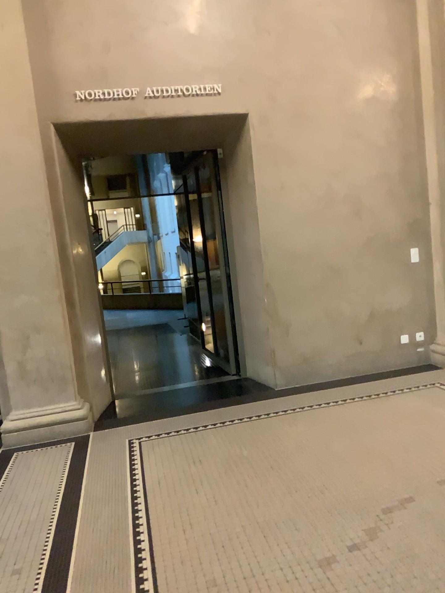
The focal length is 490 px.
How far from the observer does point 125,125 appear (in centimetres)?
448

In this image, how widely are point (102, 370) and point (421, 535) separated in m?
3.31

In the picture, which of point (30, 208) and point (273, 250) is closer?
point (30, 208)

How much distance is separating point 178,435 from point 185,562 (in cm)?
158

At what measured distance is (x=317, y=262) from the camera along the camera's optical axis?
4.95m

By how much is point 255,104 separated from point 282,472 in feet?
10.9

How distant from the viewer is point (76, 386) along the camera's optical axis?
437 cm

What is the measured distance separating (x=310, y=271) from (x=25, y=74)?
312cm

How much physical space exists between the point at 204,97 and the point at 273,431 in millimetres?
3030

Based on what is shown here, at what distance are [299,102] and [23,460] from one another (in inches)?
159

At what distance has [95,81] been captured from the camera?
434 centimetres

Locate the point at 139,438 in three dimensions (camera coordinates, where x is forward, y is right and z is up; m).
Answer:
(3.97, -0.67, -1.20)

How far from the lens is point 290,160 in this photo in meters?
4.80

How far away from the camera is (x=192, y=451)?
3.62 metres

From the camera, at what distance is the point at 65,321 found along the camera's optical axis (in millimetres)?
4316

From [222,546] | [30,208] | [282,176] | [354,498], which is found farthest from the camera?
[282,176]

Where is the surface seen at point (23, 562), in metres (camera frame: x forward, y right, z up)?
(2.51, -1.01, -1.40)

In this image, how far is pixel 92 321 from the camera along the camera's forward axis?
4867 mm

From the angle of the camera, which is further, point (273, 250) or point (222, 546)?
point (273, 250)

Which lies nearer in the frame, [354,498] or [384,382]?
[354,498]

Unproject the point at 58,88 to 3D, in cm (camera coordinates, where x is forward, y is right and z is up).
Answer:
(427, -142, 176)

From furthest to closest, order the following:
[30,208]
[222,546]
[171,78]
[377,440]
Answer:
[171,78] → [30,208] → [377,440] → [222,546]

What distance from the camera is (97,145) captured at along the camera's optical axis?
496cm
